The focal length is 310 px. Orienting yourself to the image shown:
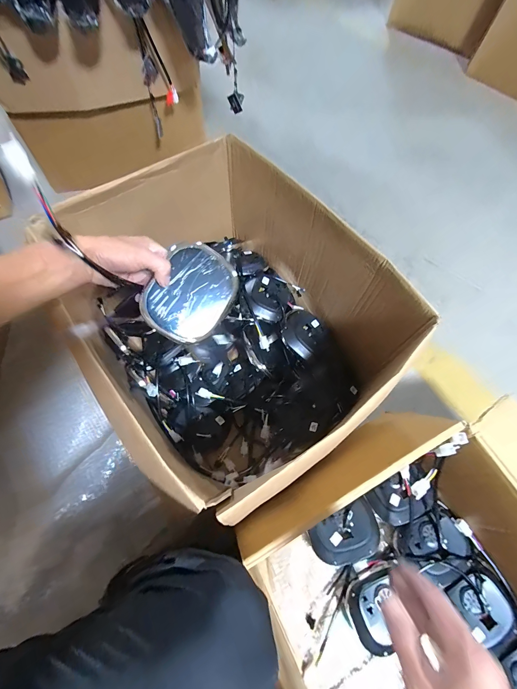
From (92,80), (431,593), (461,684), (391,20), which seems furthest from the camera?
(391,20)

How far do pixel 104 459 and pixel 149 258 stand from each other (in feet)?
1.559

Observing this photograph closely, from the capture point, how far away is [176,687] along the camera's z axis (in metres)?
0.236

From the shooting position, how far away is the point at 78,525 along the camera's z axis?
0.639m

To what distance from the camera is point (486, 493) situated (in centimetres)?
58.4

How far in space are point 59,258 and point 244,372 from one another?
1.617 ft

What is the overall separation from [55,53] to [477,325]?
4.637 ft

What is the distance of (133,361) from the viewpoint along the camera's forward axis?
756mm

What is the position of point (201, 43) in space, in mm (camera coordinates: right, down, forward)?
(-141, -746, 758)

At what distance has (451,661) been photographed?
0.228 meters

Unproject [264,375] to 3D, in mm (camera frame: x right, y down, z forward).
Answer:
(15, 77, 761)

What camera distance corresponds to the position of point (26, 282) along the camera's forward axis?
352mm

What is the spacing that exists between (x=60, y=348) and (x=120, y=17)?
0.808 metres

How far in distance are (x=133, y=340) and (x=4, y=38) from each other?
2.505 ft

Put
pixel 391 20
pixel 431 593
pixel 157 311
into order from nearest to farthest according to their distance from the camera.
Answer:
pixel 431 593 → pixel 157 311 → pixel 391 20

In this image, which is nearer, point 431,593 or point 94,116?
point 431,593

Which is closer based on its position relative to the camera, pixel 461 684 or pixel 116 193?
pixel 461 684

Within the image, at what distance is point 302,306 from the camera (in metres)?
0.830

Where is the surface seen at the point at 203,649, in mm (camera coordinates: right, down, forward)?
(-44, 242, 243)

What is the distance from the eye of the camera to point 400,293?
52.0cm

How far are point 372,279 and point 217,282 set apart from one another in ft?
0.981

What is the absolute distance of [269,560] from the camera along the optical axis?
2.071ft

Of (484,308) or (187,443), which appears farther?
(484,308)
